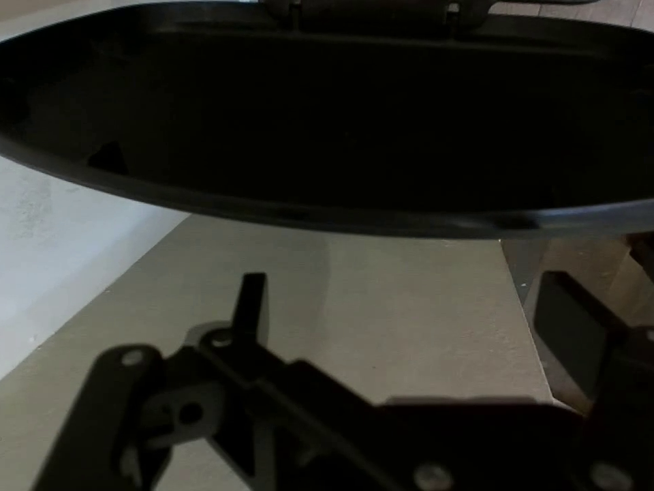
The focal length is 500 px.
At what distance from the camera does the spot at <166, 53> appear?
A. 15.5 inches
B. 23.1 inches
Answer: A
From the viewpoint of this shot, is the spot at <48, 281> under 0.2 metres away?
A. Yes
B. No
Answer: B
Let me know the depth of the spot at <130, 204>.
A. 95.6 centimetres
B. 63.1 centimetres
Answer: B
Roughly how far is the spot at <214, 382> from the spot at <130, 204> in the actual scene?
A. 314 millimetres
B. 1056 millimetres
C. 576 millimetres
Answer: C
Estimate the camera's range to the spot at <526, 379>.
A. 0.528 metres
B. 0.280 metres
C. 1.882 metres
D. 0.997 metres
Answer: A
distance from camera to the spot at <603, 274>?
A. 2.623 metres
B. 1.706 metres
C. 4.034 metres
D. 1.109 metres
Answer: D
